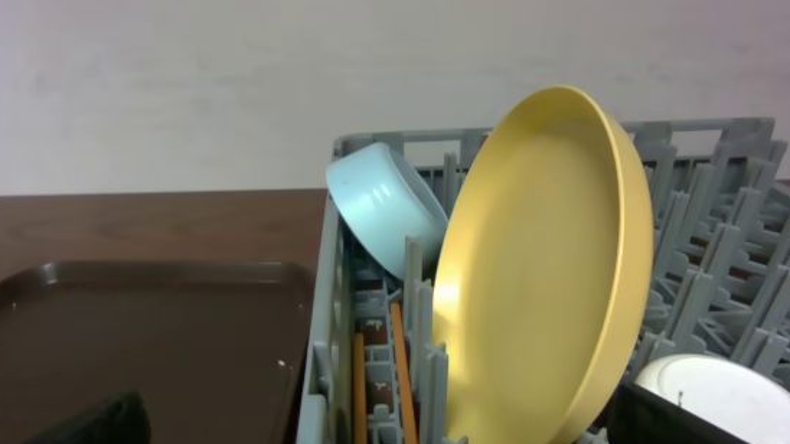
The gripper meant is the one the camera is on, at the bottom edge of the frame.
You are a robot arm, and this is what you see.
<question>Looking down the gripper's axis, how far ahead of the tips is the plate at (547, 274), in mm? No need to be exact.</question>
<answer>151</answer>
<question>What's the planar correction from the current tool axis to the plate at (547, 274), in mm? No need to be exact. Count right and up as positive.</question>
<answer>94, -40</answer>
